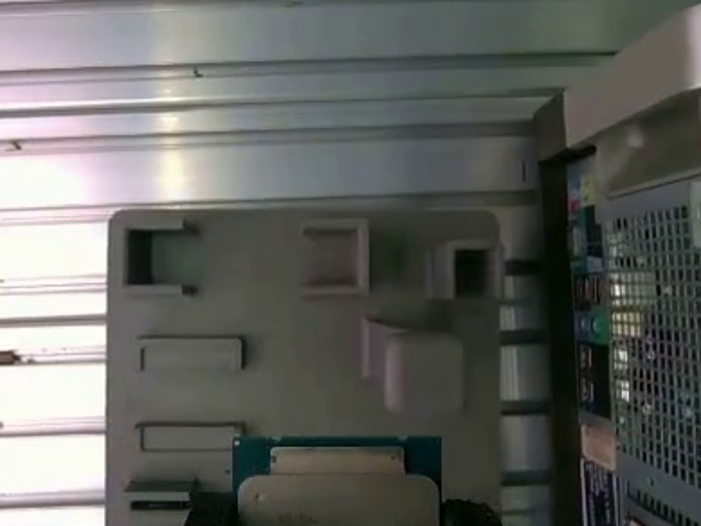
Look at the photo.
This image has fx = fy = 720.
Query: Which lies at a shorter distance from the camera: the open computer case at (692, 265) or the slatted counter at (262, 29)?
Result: The open computer case is nearer the lens.
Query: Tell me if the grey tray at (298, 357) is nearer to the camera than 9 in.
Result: no
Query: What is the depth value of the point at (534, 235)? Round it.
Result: Approximately 41 cm.
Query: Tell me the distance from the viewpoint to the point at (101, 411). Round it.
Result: 39 cm.
